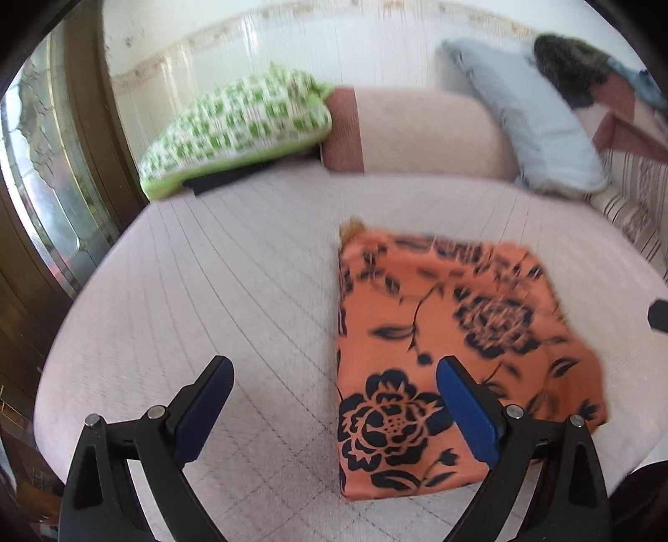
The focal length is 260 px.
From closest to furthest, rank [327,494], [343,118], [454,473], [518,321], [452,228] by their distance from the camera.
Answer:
1. [454,473]
2. [327,494]
3. [518,321]
4. [452,228]
5. [343,118]

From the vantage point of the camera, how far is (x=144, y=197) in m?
0.847

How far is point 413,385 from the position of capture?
158 millimetres

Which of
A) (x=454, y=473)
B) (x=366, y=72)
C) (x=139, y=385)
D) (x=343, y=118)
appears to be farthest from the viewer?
(x=366, y=72)

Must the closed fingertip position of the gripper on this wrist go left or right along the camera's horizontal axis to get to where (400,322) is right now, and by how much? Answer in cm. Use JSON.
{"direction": "right", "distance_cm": 5.2}

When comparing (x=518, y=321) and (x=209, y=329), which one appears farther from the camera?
(x=209, y=329)

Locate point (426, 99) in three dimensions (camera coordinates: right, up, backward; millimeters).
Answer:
(232, 466, -484)

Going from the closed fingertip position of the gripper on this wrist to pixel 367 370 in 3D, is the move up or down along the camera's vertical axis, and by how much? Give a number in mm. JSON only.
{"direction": "down", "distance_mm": 23}

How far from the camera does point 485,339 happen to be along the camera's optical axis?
17.3 cm

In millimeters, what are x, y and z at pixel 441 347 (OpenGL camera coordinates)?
(80, -45, -175)

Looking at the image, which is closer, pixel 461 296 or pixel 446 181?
pixel 461 296

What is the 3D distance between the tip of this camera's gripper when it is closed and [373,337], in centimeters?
6.5

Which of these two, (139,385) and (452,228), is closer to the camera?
(139,385)

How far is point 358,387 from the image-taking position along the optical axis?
0.531ft

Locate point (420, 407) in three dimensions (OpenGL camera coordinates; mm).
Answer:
(56, -78, -146)

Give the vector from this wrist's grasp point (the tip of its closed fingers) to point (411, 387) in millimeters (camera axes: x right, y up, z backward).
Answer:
(53, -33, -26)

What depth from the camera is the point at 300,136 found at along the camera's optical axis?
0.449m

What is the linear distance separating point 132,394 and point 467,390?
12.07 inches

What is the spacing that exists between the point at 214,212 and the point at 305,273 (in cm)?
28.3

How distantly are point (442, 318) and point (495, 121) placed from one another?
618 millimetres

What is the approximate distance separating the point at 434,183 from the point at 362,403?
1.604ft

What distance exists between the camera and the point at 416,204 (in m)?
0.420

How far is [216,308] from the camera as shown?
0.925 ft

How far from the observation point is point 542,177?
390 millimetres

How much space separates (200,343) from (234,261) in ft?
0.444

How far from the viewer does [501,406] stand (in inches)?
2.67

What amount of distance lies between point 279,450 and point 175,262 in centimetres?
33.0
